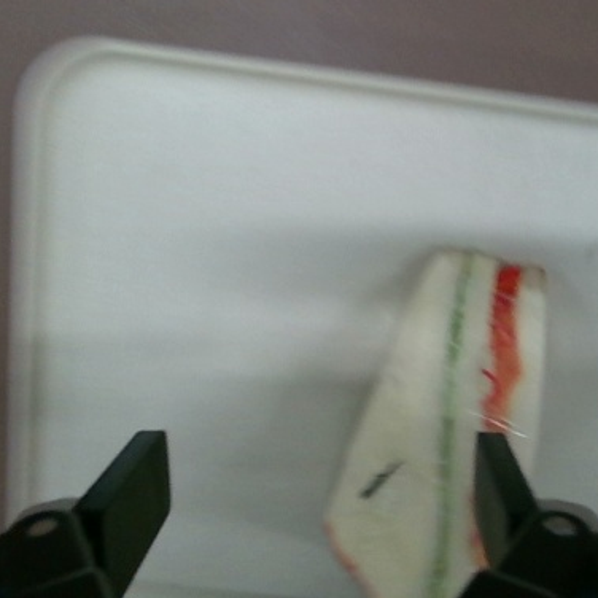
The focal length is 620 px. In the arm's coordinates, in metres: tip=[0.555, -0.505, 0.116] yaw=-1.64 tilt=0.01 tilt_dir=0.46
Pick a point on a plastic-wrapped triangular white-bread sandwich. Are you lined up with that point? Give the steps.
Plastic-wrapped triangular white-bread sandwich: at (465, 369)
Where the gripper would land: (344, 327)
Offset right in the image ≈ 0.050 m
Offset up in the image ≈ -0.010 m
Image right, in the arm's axes = (cos(yaw), sin(yaw)) = (cos(-1.64), sin(-1.64)) = (-0.069, -0.998)
Image up, in the arm's axes = (-sin(yaw), cos(yaw)) = (0.998, -0.069)
Move = offset right × image right + offset up × image up = 0.050 × (-0.069, -0.998) + (-0.010) × (0.998, -0.069) = (-0.013, -0.049) m
New position = tip + move = (0.555, -0.505) + (-0.013, -0.049) = (0.542, -0.554) m
Length of the move = √((-0.013)² + (-0.049)²) = 0.051 m
Lined up (within 0.02 m)? 0.051 ≥ 0.02, so no
